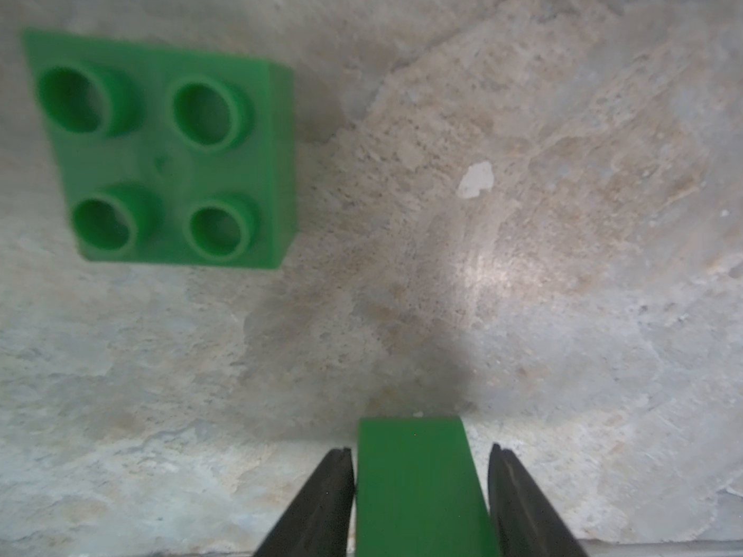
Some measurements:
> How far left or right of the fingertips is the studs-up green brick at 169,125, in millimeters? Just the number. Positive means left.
39
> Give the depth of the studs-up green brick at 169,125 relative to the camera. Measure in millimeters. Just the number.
55
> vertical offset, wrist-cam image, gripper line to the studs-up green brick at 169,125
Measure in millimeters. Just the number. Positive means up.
81
